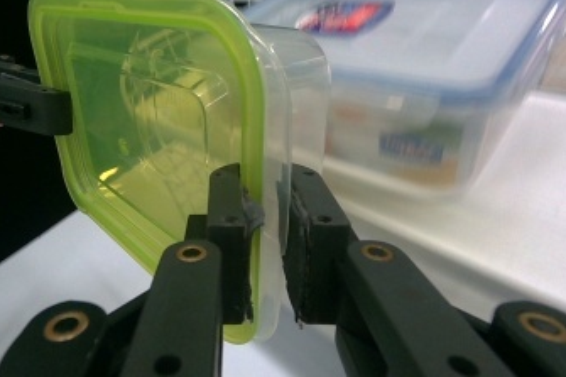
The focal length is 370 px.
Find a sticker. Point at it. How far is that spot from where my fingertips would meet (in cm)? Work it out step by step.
Where the fingertips would meet: pixel (259, 195), depth ≈ 11.2 cm
Sticker: pixel (343, 17), depth ≈ 22.6 cm
Ahead = object depth − fingertip depth = 22.6 − 11.2 = 11.4 cm
Right of the fingertips ≈ 6.1 cm
Down from the fingertips ≈ -10.3 cm
Total distance = √(ahead² + right² + down²) = √(11.4² + 6.1² + (-10.3)²) = 16.5 cm
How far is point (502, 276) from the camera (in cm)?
15.5
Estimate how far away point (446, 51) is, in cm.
17.7
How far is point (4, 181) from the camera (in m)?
1.014
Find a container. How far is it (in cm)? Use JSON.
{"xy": [436, 46], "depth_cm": 18.1}
